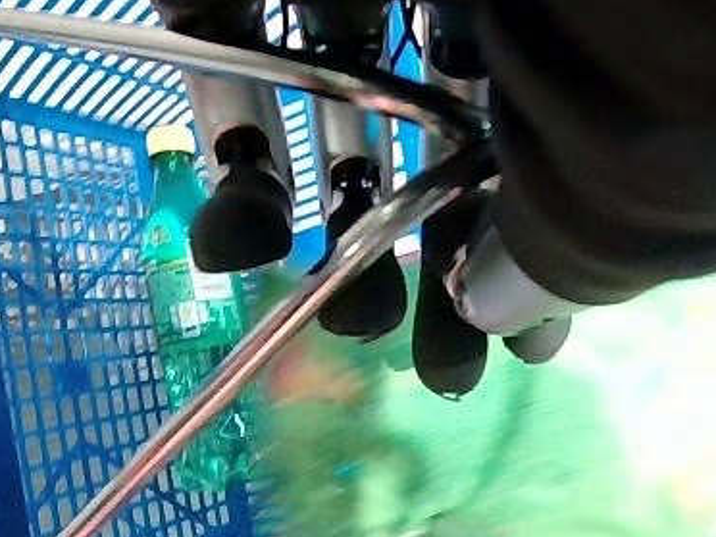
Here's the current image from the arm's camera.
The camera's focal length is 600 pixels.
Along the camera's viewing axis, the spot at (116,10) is 32.1 centimetres out.
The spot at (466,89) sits 11.4 centimetres from the camera.
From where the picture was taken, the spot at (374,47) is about 10.8 centimetres away.
